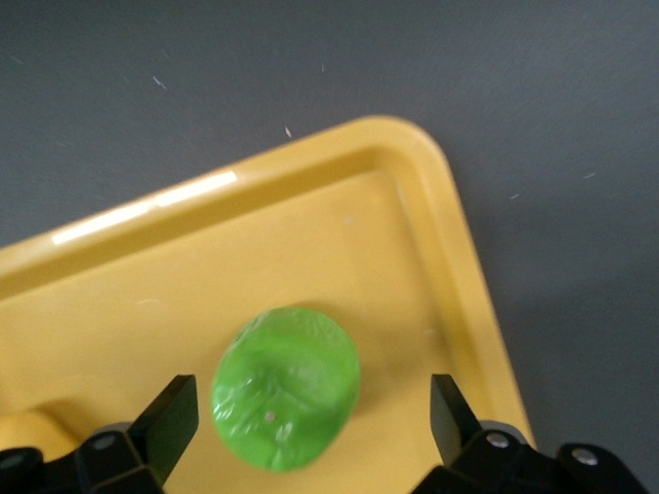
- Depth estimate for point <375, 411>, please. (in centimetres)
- Looks like 24.4 cm.
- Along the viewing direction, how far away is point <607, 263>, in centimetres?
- Maybe 23.0 cm.
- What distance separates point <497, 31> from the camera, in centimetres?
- The depth is 22.0 cm.
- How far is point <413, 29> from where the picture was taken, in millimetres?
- Looks like 222 mm.
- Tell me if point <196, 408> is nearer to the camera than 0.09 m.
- no
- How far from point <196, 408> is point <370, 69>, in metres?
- 0.193 m
